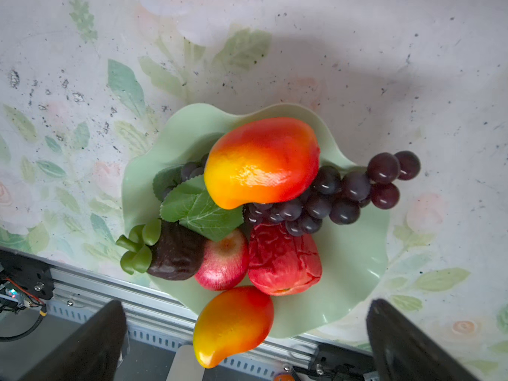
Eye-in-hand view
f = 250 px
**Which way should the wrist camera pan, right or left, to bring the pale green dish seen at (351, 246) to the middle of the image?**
right

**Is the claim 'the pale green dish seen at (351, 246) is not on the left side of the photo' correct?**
yes

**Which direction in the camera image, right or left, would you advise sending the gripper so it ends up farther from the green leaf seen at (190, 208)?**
right

